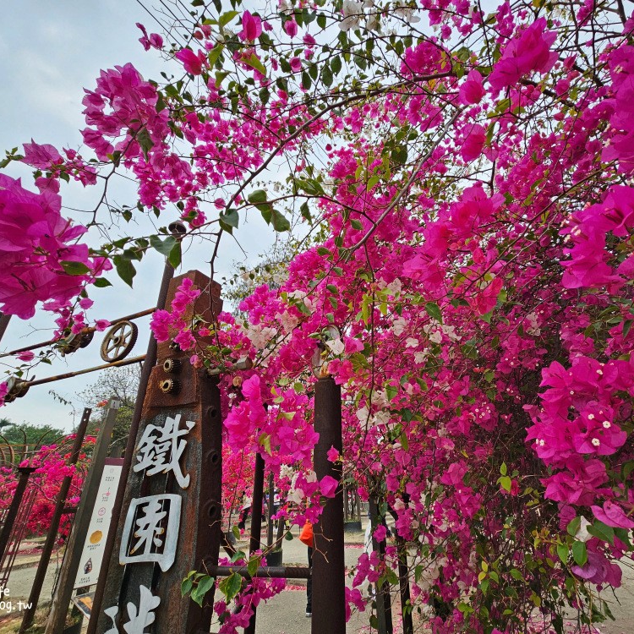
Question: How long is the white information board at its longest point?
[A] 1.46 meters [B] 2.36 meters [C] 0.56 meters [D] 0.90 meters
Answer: [D]

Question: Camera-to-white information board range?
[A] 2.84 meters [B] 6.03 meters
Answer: [A]

